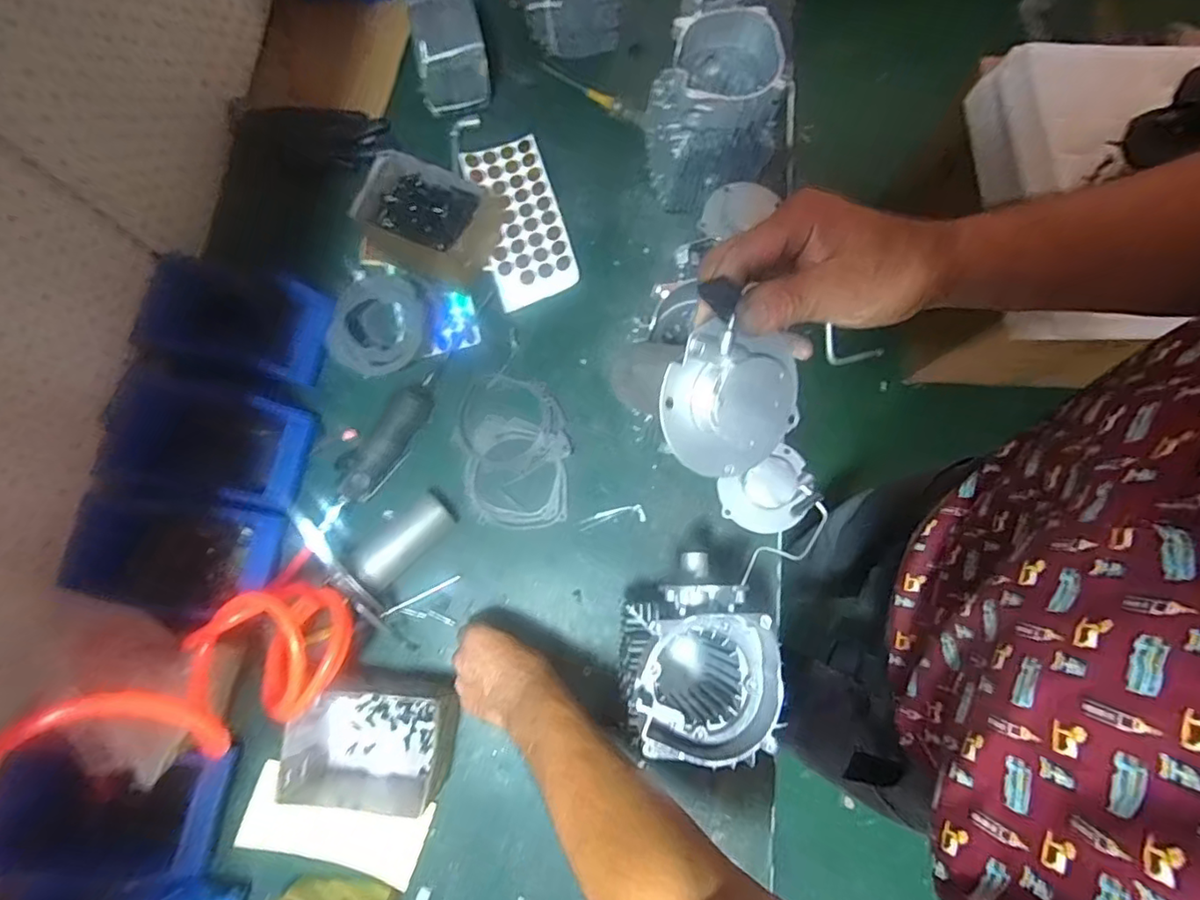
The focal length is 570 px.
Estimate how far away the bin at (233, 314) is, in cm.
67.0
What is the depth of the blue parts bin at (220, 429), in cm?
63.4
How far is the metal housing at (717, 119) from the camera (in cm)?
65.8
